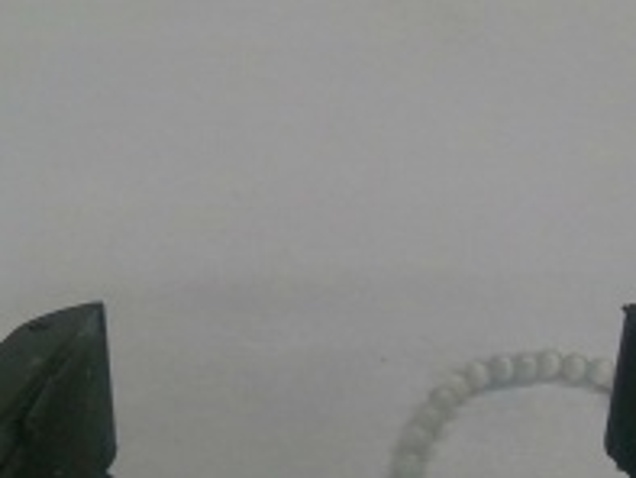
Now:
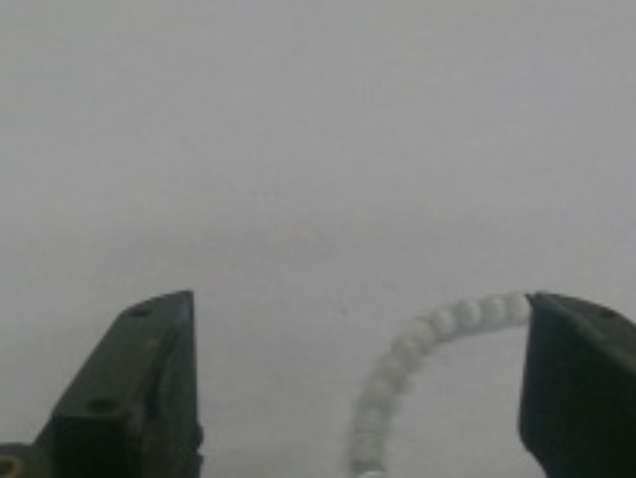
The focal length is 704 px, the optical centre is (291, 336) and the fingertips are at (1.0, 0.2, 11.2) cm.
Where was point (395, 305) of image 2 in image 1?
[432, 357]
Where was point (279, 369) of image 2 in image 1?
[321, 413]
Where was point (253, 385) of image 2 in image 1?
[296, 427]
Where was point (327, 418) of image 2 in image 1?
[367, 461]
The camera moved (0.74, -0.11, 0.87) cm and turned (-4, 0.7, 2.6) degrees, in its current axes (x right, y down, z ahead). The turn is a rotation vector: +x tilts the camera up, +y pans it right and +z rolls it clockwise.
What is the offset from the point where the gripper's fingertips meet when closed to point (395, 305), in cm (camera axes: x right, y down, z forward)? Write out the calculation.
In image 1: (432, 357)
Lens distortion: small
With the camera's turn undone = (432, 357) rotated by (4, -0.7, -2.6) degrees = (423, 302)
Shift in x = 423 - 395 = 28 px
Pixels from centre = 423 - 291 = 132 px
Depth = (focal length * move right - pixels from centre * move ahead) / shift = (704 * 0.74 - 132 * 0.87) / 28 = (520.96 - 114.84) / 28 = 406.12 / 28 = 14.5 cm
Right of the camera = (x - centre x) * depth / focal length = (395 - 291) * 14.5 / 704 = 2.1 cm
Down from the camera = (y - centre y) * depth / focal length = (305 - 336) * 14.5 / 704 = -0.6 cm
Offset = (right, down, depth) - fingertips = (2.1, -0.6, 14.5) - (1.0, 0.2, 11.2) = (1.1, -0.8, 3.3) cm
Is that point where the fingertips would close? no
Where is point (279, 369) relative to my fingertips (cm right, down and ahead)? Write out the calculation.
In image 1: (321, 413)
Lens distortion: small
With the camera's turn undone = (321, 413) rotated by (4, -0.7, -2.6) degrees = (315, 362)
Shift in x = 315 - 279 = 36 px
Pixels from centre = 315 - 291 = 24 px
Depth = (focal length * move right - pixels from centre * move ahead) / shift = (704 * 0.74 - 24 * 0.87) / 36 = (520.96 - 20.88) / 36 = 500.08 / 36 = 13.9 cm
Right of the camera = (x - centre x) * depth / focal length = (279 - 291) * 13.9 / 704 = -0.2 cm
Down from the camera = (y - centre y) * depth / focal length = (369 - 336) * 13.9 / 704 = 0.7 cm
Offset = (right, down, depth) - fingertips = (-0.2, 0.7, 13.9) - (1.0, 0.2, 11.2) = (-1.2, 0.5, 2.7) cm
Is that point where the fingertips would close? no
